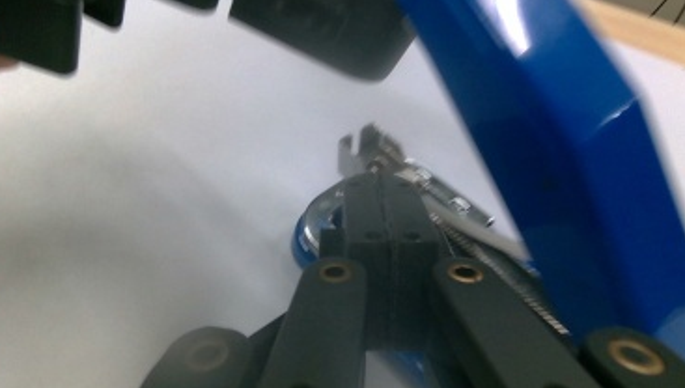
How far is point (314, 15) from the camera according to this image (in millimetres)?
83

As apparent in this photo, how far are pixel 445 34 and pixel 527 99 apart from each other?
18 millimetres

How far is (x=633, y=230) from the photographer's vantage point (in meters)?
0.069

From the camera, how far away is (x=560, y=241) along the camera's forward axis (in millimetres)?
76

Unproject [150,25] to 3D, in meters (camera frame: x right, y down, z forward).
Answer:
(-0.125, -0.110, 0.258)

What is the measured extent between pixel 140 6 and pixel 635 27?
0.357m

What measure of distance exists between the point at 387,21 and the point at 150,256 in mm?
116

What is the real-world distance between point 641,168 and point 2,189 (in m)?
0.217

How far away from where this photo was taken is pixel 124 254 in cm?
14.7

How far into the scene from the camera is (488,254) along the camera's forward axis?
0.336ft

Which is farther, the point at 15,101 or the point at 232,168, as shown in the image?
the point at 15,101

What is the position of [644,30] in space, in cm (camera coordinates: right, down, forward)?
(22.1, -11.9, 29.1)

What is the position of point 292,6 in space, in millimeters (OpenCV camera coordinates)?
(-10, -38, 81)

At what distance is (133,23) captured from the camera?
0.853 feet

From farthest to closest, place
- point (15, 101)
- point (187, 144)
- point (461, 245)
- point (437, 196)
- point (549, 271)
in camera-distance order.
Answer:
point (15, 101), point (187, 144), point (437, 196), point (461, 245), point (549, 271)

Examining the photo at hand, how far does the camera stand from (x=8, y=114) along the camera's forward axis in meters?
0.200

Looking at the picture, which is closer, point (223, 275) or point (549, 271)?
point (549, 271)

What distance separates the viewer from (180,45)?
0.241 metres

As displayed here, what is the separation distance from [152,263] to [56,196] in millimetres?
59

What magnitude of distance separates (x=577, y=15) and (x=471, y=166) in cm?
11.1

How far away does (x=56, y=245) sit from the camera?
15.0cm

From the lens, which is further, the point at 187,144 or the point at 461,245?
the point at 187,144

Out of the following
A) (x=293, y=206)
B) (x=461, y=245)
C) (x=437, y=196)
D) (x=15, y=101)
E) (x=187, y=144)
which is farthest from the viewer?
(x=15, y=101)
